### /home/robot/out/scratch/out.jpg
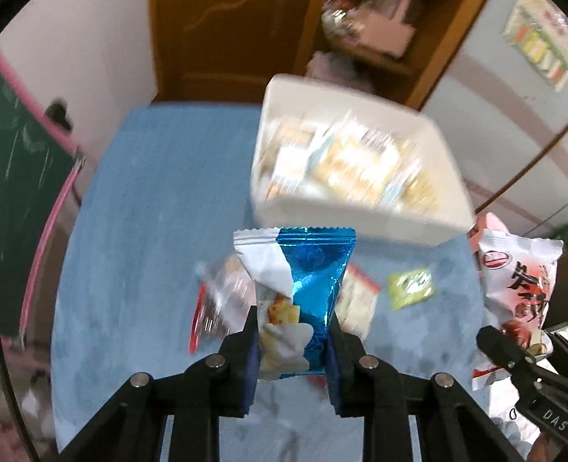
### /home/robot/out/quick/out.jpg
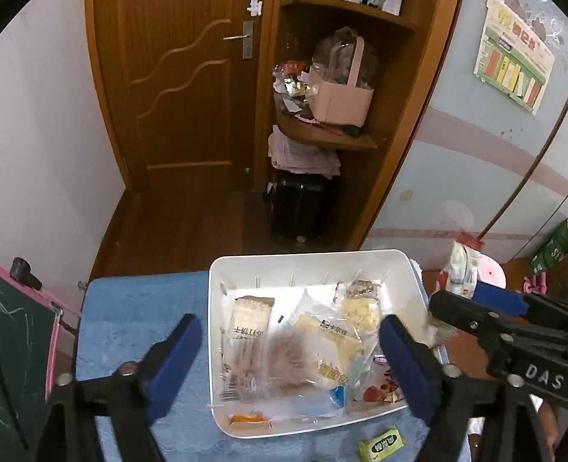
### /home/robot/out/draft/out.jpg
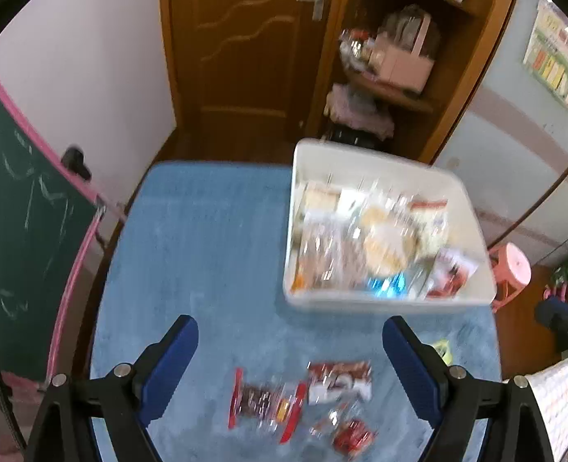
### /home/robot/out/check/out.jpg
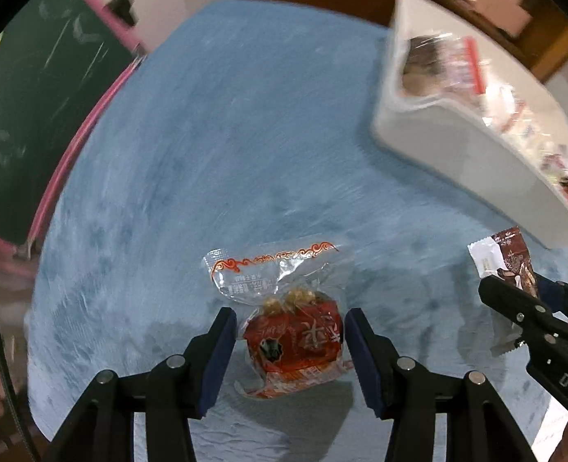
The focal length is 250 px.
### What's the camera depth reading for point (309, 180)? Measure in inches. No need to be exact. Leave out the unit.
7

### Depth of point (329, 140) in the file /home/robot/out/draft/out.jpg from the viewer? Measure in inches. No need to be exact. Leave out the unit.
43

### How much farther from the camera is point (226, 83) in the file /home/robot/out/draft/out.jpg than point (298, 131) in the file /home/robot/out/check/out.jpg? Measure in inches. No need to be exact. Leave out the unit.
41

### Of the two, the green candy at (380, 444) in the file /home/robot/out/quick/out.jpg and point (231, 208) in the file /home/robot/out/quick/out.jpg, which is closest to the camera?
green candy at (380, 444) in the file /home/robot/out/quick/out.jpg

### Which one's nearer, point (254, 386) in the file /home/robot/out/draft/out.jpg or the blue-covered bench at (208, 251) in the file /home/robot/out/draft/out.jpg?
point (254, 386) in the file /home/robot/out/draft/out.jpg

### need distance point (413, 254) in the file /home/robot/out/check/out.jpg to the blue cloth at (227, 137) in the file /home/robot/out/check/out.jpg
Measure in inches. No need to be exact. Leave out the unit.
7

